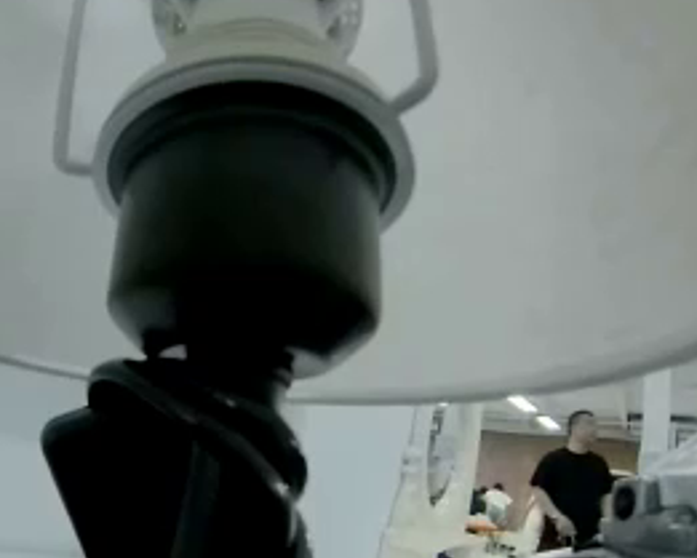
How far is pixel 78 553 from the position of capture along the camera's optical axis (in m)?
0.502

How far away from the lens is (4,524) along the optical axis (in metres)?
0.415

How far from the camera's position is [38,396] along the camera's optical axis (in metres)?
0.527

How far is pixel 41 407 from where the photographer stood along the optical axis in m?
0.527

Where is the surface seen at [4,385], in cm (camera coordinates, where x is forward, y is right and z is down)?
(48.2, -55.4, 15.5)

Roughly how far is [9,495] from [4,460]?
0.066m

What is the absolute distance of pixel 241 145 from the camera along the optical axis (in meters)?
0.092

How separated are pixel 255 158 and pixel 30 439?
706 mm

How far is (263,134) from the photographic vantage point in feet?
0.311

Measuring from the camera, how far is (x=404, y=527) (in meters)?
1.428

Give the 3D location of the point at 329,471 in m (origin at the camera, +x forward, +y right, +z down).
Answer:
(1.122, -0.025, 0.549)

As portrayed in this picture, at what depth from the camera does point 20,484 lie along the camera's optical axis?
459 millimetres

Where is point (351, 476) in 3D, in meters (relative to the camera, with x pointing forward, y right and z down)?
(1.214, 0.041, 0.605)

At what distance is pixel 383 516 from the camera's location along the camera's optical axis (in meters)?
1.386
